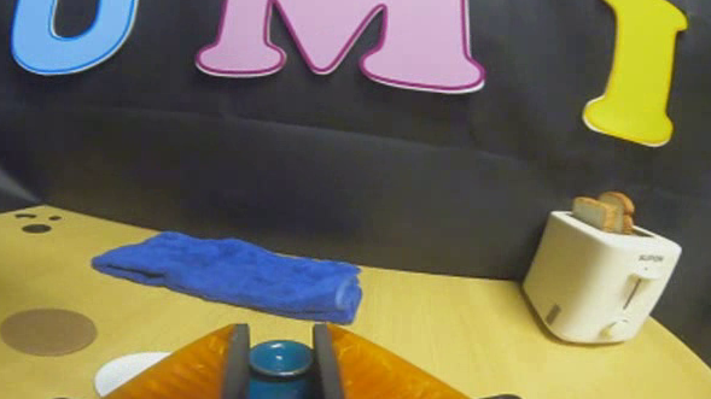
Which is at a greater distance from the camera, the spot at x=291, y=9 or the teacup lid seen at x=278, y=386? The spot at x=291, y=9 sits farther back.
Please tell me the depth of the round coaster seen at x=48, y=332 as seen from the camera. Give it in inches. 10.5 inches or so.
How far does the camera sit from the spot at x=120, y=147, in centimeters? That's 54.4 centimeters.
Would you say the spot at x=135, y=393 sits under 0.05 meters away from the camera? no
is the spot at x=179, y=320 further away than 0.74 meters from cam no
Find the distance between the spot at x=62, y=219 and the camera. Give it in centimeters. 57.6 centimeters from the camera.
